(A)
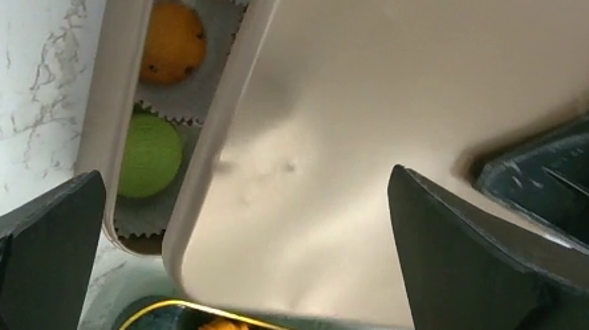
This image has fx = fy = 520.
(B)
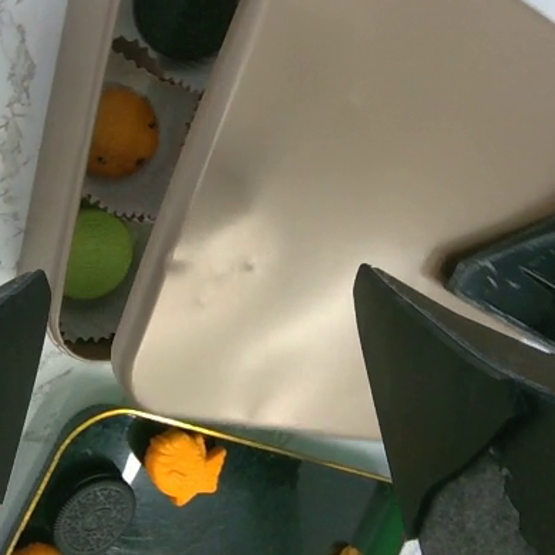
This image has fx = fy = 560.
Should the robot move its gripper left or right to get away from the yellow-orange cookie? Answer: right
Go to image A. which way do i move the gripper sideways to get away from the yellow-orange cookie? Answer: right
